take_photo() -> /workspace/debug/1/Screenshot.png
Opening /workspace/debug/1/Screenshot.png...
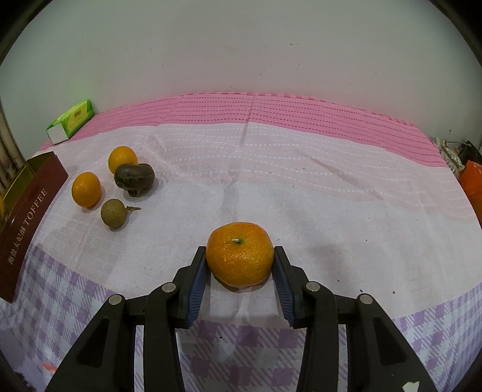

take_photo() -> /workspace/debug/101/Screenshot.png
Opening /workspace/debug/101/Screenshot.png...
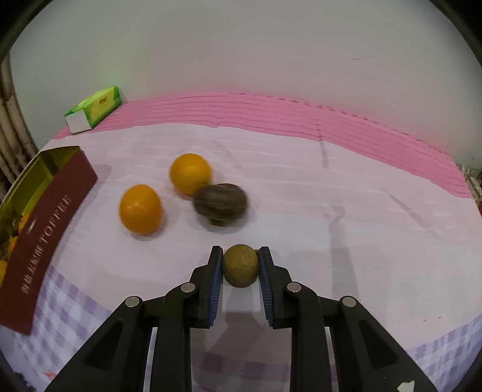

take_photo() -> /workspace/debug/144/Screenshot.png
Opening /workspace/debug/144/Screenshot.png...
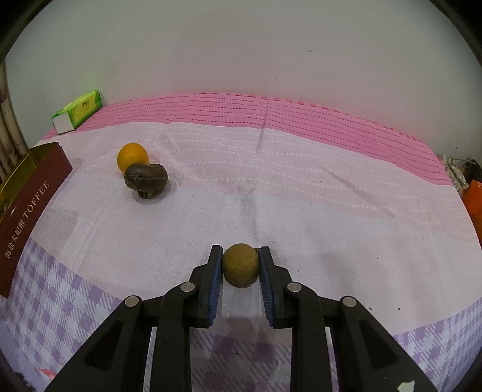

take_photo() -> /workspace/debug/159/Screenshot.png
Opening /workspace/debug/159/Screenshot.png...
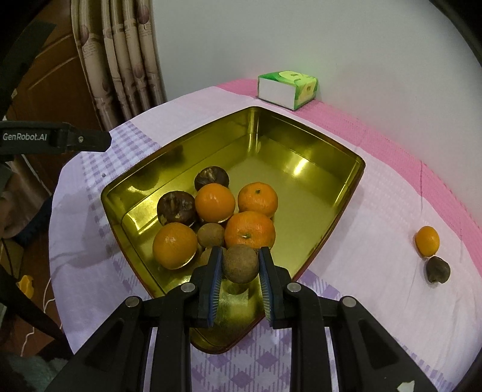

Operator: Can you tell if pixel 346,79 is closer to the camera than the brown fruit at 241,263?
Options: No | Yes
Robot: No
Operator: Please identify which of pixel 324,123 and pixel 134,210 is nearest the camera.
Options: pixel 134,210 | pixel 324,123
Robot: pixel 134,210
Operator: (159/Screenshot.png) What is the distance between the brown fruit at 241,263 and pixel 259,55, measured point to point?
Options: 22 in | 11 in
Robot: 22 in
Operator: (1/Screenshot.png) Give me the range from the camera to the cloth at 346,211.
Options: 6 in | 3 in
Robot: 6 in
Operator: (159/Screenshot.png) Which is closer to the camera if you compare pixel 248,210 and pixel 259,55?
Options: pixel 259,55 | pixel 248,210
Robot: pixel 248,210
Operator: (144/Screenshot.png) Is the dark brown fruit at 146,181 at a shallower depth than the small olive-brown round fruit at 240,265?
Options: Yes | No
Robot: No
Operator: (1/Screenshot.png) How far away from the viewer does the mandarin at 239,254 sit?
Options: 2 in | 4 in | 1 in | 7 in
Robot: 4 in
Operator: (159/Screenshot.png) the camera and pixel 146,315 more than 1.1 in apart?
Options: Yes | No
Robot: Yes
